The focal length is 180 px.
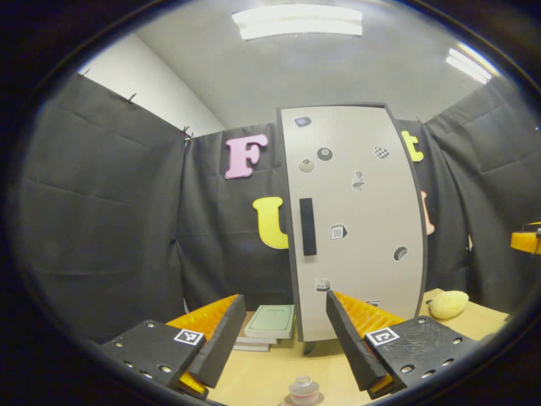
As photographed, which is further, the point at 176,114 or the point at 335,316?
the point at 176,114

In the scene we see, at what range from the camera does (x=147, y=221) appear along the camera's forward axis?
86.7 cm

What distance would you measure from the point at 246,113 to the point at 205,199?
1983 millimetres

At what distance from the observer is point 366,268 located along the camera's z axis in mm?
413

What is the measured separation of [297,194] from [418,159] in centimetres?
114.2

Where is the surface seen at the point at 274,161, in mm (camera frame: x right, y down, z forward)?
(21, -298, 1113)

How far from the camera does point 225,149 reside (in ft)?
4.01

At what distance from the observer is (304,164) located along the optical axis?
50.6 centimetres

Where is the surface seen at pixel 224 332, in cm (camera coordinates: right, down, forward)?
(-3.3, 9.5, 8.5)

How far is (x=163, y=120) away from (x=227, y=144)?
0.58 meters

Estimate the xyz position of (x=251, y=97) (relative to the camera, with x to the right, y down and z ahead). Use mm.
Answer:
(-298, -1638, 2067)

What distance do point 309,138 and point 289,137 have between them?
0.06m

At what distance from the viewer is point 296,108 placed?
56.3 centimetres

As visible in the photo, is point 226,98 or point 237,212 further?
point 226,98

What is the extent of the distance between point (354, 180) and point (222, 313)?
0.48 metres

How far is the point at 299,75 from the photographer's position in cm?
165.6

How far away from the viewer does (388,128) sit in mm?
476

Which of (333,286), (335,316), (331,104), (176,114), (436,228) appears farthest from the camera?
(176,114)

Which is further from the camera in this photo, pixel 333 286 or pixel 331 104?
pixel 331 104

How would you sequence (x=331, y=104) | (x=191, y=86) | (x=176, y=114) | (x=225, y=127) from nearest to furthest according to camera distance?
(x=331, y=104) → (x=176, y=114) → (x=191, y=86) → (x=225, y=127)

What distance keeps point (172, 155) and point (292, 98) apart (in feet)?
6.04

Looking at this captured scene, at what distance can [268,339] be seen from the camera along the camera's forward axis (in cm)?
48.6

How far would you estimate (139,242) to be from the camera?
77.5 centimetres
